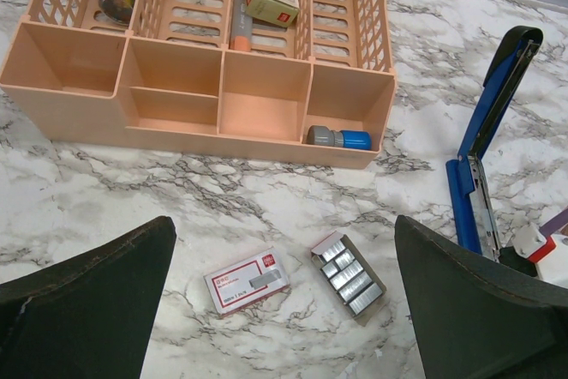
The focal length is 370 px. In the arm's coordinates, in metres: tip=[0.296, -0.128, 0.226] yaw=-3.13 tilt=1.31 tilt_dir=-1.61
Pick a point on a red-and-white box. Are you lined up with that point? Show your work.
Red-and-white box: pixel (248, 280)
Where the gripper would land if lowered straight down: (242, 290)
Offset right in the image ≈ 0.004 m
Offset up in the image ≈ 0.009 m
Image right, in the arm's axes = (cos(yaw), sin(yaw)) = (cos(-3.13), sin(-3.13)) = (-1.000, -0.012)
Image up, in the arm's axes = (-sin(yaw), cos(yaw)) = (0.012, -1.000)
Move = offset right × image right + offset up × image up = 0.004 × (-1.000, -0.012) + 0.009 × (0.012, -1.000) = (-0.004, -0.009) m
Target = tip + move = (0.296, -0.128) + (-0.004, -0.009) = (0.292, -0.137) m
Length of the move = √((-0.004)² + (-0.009)²) = 0.010 m
Lined up (within 0.02 m)? 0.010 < 0.02, so yes
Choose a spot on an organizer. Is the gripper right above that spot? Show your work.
Organizer: pixel (185, 81)
Where the gripper would land if lowered straight down: (242, 290)
Offset right in the image ≈ -0.071 m
Offset up in the image ≈ 0.191 m
Image right, in the arm's axes = (cos(yaw), sin(yaw)) = (cos(-3.13), sin(-3.13)) = (-1.000, -0.012)
Image up, in the arm's axes = (-sin(yaw), cos(yaw)) = (0.012, -1.000)
Move = offset right × image right + offset up × image up = -0.071 × (-1.000, -0.012) + 0.191 × (0.012, -1.000) = (0.073, -0.190) m
Target = tip + move = (0.296, -0.128) + (0.073, -0.190) = (0.369, -0.318) m
Length of the move = √(0.073² + (-0.190)²) = 0.204 m
Lined up (within 0.02 m)? 0.204 ≥ 0.02, so no
